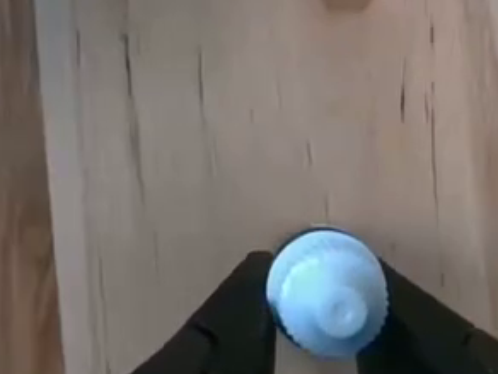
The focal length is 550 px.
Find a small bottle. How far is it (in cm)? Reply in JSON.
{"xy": [328, 280], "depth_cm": 7.8}
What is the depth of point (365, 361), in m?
0.090
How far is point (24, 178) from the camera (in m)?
0.105
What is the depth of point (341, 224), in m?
0.113
